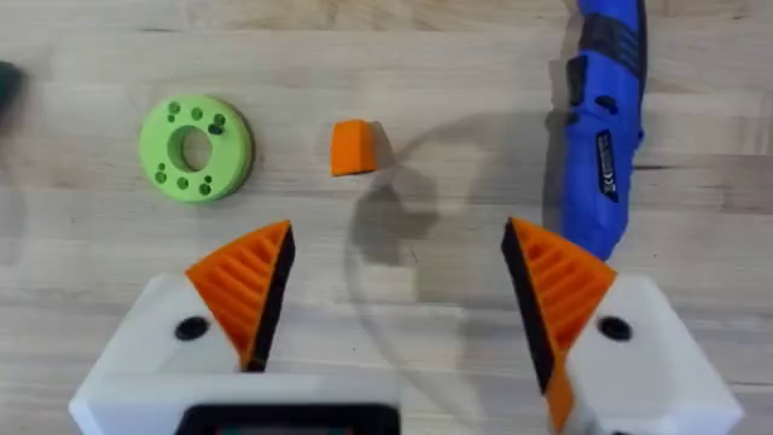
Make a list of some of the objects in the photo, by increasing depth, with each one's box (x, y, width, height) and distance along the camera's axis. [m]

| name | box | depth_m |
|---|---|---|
| orange block | [331, 120, 46, 56] | 0.291 |
| blue power tool | [562, 0, 85, 261] | 0.310 |
| green plastic ring | [140, 95, 112, 108] | 0.357 |
| dark green object | [0, 62, 23, 54] | 0.383 |

